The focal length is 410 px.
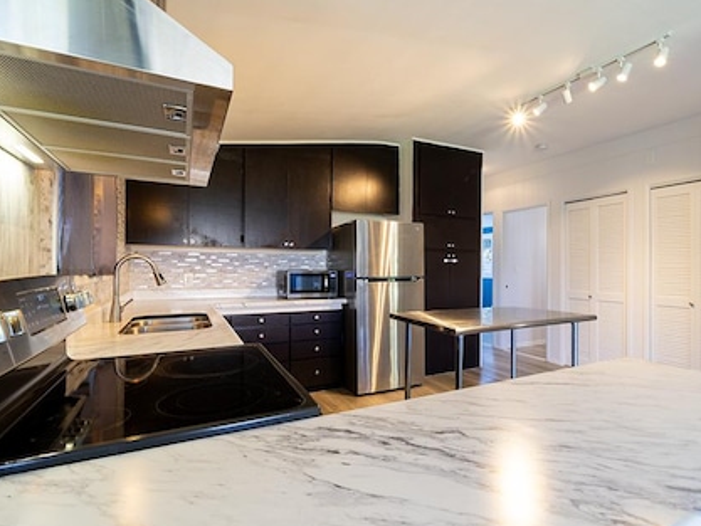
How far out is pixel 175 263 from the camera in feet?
12.8

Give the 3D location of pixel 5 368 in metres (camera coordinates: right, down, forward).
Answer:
(-0.47, 0.15, 0.63)

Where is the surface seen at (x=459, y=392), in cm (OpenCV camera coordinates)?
(24, 28, 86)

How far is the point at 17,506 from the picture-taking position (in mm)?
497

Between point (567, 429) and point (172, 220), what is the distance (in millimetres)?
3648

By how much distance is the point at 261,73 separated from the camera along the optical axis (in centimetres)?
263

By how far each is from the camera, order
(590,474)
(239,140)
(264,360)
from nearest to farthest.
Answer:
(590,474) < (264,360) < (239,140)

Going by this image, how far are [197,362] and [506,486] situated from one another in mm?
1034

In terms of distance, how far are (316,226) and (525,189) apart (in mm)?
2892

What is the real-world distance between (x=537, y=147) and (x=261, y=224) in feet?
9.96

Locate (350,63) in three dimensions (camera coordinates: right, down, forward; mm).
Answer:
(23, -1212, 2494)

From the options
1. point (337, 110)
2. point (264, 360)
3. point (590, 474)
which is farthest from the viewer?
point (337, 110)

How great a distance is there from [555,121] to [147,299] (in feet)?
12.7

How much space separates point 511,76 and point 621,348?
3.02 m

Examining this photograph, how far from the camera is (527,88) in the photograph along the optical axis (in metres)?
2.80

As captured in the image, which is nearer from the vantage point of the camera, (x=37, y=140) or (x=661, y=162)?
(x=37, y=140)

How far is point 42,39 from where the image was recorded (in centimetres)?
57

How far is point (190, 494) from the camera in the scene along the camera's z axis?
1.63 feet

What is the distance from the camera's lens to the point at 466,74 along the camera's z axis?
8.62 ft

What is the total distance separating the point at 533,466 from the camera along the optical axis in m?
0.52

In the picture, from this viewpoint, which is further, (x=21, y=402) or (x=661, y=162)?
(x=661, y=162)

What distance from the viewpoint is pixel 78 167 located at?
4.38 feet

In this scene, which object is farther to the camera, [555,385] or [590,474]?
[555,385]
